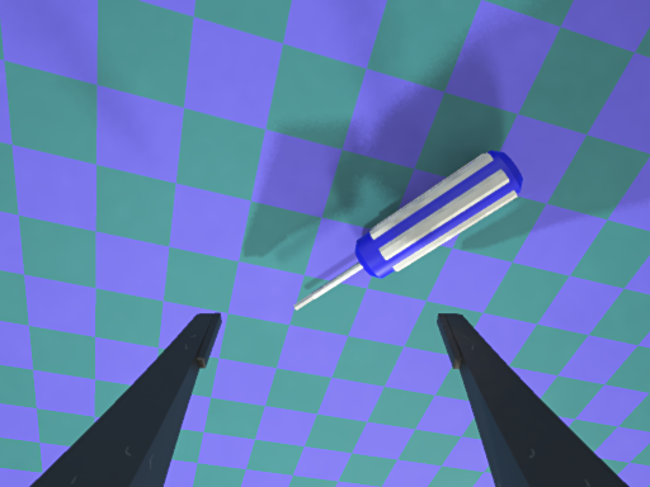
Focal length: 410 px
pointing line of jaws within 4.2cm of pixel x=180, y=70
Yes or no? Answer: no
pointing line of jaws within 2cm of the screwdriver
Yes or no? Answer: no
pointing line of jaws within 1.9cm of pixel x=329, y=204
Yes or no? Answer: no
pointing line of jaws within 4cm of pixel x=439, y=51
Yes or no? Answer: no
